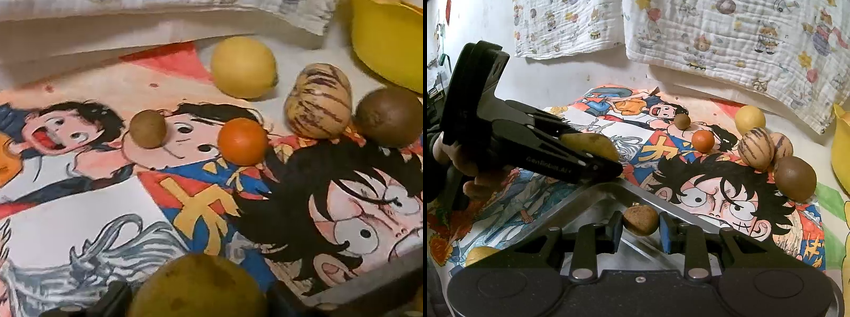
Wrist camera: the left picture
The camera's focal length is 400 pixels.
From where this photo was taken, how far away is the small brown fruit at (148, 128)? Round it. Spell it out. twenty-seven centimetres
Looking at the picture, what's the actual width of the yellow fruit at (242, 67)? Round it. Spell it out. six centimetres
How wide must the gripper open to fit around the small orange fruit at (242, 141)? Round it. Spell it out. three centimetres
Looking at the small brown fruit at (148, 128), how wide is it? Round it. Spell it out. three centimetres
